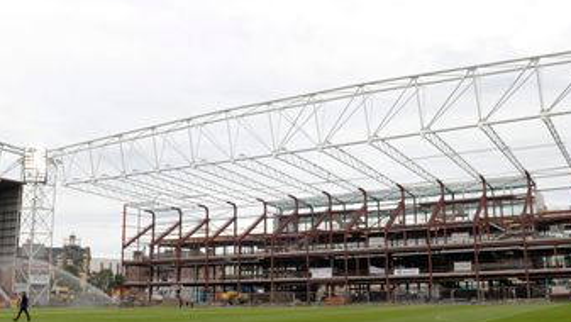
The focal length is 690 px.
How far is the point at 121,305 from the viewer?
235 feet

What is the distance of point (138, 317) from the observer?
118 ft

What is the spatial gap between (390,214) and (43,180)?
125ft

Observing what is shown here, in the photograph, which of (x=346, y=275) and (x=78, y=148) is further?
(x=346, y=275)

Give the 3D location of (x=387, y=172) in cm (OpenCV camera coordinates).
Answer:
(977, 92, 6602)

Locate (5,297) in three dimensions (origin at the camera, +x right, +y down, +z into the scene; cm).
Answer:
(-2631, 1263, 6688)

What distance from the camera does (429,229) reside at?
74902mm

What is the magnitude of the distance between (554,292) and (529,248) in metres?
11.1

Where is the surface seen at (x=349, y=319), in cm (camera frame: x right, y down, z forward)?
(272, 654, 2955)

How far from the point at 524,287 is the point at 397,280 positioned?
13.3 meters

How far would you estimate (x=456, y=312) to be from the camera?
112 feet

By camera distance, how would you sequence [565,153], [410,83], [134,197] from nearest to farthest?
[410,83]
[565,153]
[134,197]

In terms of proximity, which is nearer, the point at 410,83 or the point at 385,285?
the point at 410,83

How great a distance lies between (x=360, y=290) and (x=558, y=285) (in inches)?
888

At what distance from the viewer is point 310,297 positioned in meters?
79.2

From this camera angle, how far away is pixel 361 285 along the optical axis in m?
80.1

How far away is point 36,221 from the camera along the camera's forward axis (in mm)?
64016

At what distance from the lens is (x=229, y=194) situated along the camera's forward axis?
70.4 m

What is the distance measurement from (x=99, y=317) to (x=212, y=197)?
123 ft

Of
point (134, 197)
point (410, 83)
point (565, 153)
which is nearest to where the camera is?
point (410, 83)

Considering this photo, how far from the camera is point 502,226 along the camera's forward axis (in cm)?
7290

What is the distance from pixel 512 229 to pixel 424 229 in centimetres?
958

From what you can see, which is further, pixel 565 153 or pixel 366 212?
pixel 366 212
